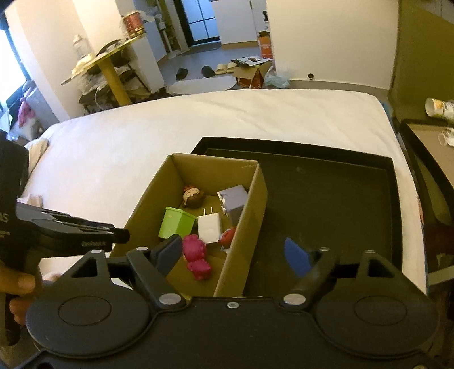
- What's the minimum gripper opening that fits around the small figurine at x=193, y=196? Tell me briefly.
- Roughly 0.04 m.
- Can you tell how far the small figurine at x=193, y=196 is from the camera? Tell me briefly.
- It's 0.35 m away.
- Find the distance between the small figurine at x=193, y=196 and the white charger at x=208, y=223. Tell me briefly.
- They're about 0.06 m apart.
